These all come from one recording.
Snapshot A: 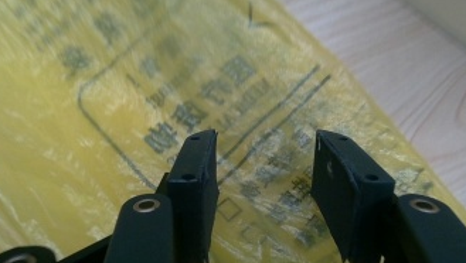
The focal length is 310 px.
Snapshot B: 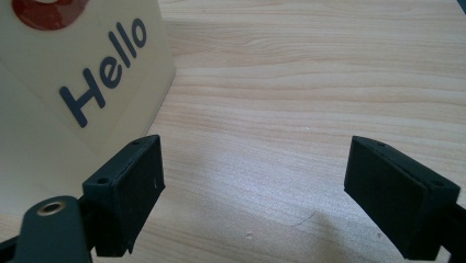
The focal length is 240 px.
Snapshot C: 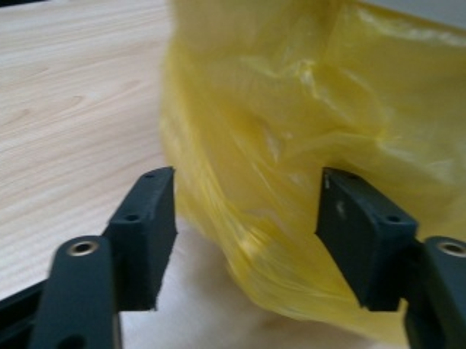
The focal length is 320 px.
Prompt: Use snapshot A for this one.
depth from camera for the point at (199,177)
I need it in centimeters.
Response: 7.6 cm

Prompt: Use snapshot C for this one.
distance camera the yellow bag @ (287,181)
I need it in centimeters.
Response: 10.9 cm

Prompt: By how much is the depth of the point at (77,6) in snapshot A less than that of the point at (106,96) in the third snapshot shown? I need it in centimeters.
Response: 10.4 cm

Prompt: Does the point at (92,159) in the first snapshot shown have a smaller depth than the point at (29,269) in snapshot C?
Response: Yes

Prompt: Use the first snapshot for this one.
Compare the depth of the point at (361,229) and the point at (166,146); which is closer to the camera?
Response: The point at (361,229)

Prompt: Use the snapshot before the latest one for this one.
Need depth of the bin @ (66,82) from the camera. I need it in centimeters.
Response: 9.2 cm

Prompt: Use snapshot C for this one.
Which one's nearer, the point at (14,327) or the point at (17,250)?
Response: The point at (14,327)

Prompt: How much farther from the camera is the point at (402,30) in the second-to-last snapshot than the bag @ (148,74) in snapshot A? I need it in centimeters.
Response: 6.7 cm

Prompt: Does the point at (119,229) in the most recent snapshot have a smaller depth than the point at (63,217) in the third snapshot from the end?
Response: Yes

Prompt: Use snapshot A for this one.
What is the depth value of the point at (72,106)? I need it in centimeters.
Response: 12.5 cm

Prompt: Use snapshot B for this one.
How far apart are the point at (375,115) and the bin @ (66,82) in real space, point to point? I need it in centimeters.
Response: 16.4 cm

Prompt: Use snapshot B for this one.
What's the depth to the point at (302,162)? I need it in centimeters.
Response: 13.3 cm

